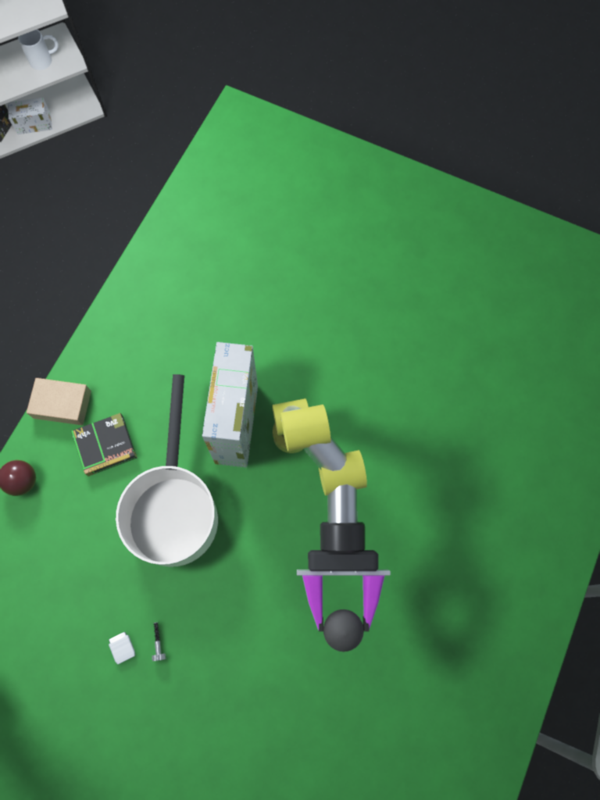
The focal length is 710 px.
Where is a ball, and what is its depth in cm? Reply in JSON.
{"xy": [17, 477], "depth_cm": 127.8}
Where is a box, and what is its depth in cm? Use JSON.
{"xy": [58, 401], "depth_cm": 134.8}
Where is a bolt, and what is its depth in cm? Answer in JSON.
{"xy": [158, 645], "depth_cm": 124.0}
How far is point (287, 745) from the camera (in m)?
1.210
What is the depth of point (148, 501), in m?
1.329
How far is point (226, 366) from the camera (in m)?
1.190
